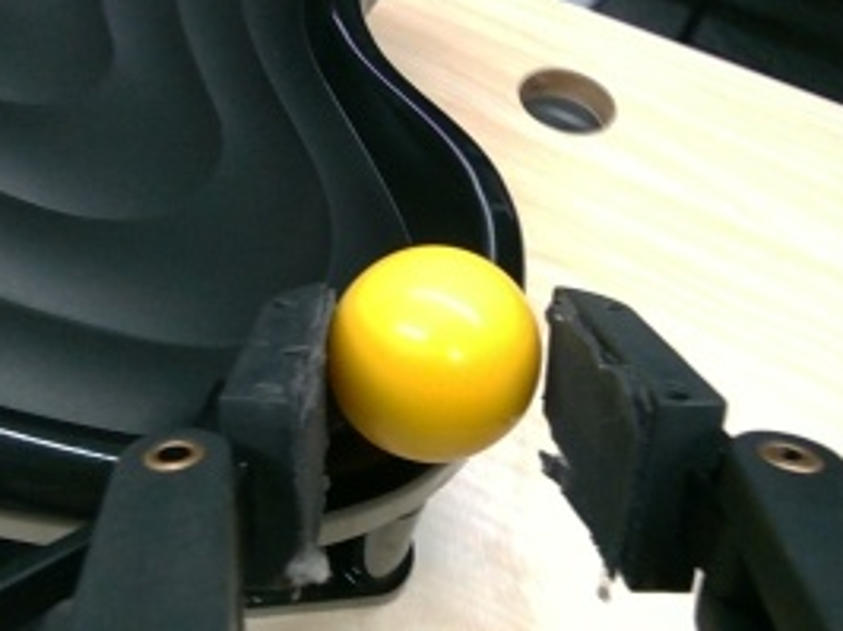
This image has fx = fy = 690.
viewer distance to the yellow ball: 9.3 cm
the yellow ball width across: 3.1 cm
